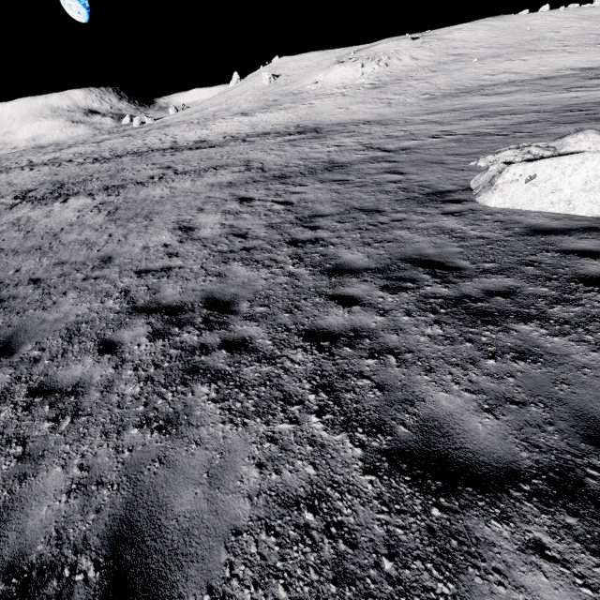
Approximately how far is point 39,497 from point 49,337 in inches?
154

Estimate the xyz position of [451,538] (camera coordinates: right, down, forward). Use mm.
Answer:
(1055, 1662, 2090)

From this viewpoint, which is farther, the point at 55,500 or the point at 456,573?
the point at 55,500

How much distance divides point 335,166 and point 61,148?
75464mm

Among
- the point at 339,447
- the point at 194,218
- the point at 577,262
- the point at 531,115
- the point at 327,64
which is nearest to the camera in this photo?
the point at 339,447

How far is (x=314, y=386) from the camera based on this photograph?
3.52m

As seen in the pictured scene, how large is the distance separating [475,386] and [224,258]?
250 inches

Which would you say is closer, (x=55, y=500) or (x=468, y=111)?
(x=55, y=500)

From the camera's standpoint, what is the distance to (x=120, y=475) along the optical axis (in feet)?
9.76

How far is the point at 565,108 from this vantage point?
1828 centimetres

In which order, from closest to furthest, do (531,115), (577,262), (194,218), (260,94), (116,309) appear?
(577,262)
(116,309)
(194,218)
(531,115)
(260,94)

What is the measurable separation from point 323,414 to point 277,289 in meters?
3.16

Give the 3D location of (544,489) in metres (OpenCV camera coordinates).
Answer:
(1.82, 1.42, 2.24)

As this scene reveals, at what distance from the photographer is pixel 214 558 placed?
2.24 metres

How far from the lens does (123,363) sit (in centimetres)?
464

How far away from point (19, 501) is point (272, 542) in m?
2.63

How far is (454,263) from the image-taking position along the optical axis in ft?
18.2

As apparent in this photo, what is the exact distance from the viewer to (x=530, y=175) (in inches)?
281

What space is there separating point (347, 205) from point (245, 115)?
4353 centimetres

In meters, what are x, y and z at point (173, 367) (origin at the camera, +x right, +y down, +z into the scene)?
(-1.81, 0.98, 4.31)

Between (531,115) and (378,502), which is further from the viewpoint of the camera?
(531,115)

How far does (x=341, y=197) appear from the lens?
10742mm

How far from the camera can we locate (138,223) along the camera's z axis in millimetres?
12000
